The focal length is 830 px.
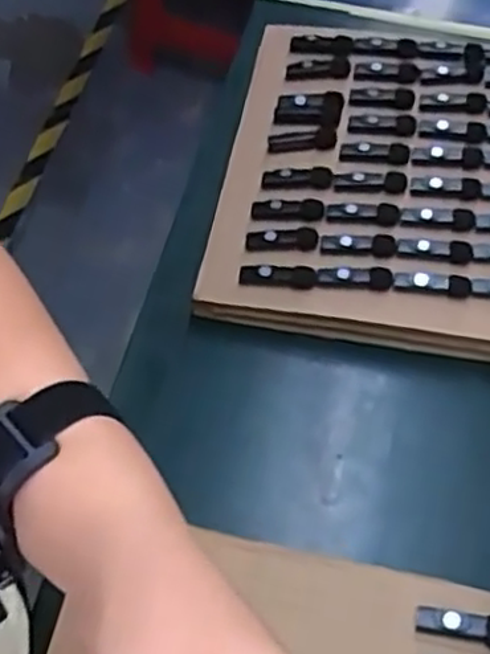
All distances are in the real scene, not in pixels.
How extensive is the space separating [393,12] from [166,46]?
1063 millimetres

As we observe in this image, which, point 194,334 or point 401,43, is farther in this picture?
point 401,43

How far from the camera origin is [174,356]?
0.742 m

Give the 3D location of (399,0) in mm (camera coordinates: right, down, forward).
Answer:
(189, -401, 984)

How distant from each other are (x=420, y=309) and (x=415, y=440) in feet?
0.365

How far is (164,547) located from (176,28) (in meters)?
1.715

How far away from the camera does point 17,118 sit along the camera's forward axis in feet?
6.009

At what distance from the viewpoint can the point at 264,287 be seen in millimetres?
716

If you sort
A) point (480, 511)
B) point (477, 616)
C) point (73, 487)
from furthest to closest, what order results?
point (480, 511) → point (477, 616) → point (73, 487)

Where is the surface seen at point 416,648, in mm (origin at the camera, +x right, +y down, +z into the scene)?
(112, 209, 547)

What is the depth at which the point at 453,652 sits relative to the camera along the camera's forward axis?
1.786ft

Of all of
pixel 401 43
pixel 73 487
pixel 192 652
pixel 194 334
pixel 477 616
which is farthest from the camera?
pixel 401 43

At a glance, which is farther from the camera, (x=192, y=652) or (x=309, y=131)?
(x=309, y=131)

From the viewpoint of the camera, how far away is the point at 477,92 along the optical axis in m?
0.802

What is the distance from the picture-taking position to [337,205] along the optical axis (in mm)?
748

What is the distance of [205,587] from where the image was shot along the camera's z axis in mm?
293

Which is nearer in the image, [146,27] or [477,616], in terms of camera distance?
[477,616]

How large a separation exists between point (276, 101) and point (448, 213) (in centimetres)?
21.4

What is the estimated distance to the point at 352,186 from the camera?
2.493 ft

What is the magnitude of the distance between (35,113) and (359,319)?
4.448 feet

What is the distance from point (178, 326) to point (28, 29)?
1492 millimetres

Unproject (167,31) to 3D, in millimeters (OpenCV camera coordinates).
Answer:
(-177, -678, 1860)

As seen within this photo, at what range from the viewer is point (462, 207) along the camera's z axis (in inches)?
29.09
